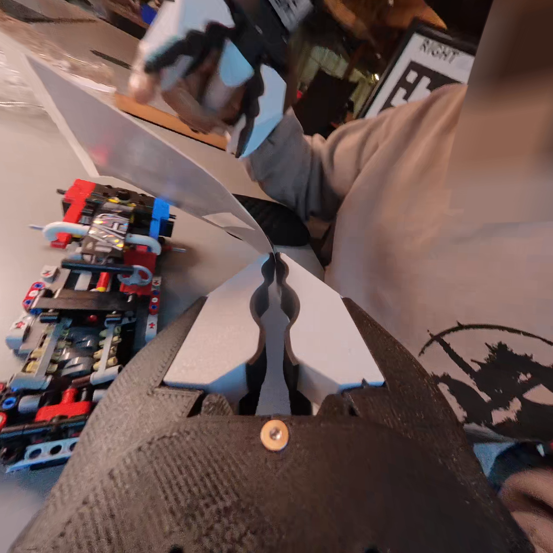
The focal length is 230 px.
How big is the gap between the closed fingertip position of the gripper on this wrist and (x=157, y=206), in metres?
0.186

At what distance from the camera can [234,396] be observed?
0.070 metres

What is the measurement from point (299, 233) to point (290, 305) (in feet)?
1.125

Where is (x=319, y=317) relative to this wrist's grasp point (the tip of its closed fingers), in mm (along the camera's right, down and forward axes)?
(16, 30, -66)

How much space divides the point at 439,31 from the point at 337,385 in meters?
0.864

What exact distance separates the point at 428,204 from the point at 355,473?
1.068 ft

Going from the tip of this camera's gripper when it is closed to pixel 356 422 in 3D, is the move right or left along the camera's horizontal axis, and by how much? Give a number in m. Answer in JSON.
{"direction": "right", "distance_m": 0.018}

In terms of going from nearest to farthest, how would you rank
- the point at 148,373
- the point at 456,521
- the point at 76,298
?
the point at 456,521, the point at 148,373, the point at 76,298

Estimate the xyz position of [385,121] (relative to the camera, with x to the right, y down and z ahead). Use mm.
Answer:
(173, -247, 369)

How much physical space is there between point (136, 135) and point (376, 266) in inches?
12.07

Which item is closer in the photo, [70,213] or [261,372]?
[261,372]

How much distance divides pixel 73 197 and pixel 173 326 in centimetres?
22.8

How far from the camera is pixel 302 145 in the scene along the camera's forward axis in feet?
1.288

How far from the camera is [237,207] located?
0.350 feet

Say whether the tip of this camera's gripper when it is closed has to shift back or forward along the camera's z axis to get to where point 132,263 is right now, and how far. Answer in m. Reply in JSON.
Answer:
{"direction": "forward", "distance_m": 0.051}

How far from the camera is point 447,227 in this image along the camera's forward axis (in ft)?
0.876

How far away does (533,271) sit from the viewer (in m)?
0.214

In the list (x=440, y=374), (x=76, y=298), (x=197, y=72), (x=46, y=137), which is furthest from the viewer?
(x=46, y=137)

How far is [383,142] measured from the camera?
357 millimetres

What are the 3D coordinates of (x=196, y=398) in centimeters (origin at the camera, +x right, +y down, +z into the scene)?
(-2.1, 3.2, 6.1)

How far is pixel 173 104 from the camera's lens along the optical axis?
0.210 m

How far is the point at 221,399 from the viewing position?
6.0 centimetres

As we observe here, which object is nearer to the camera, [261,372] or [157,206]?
[261,372]

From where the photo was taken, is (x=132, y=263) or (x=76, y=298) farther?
(x=132, y=263)

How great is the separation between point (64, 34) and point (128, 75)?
9.24 inches

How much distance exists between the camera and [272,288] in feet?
1.053

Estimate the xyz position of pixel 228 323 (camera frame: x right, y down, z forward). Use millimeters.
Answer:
(-17, 17, 83)
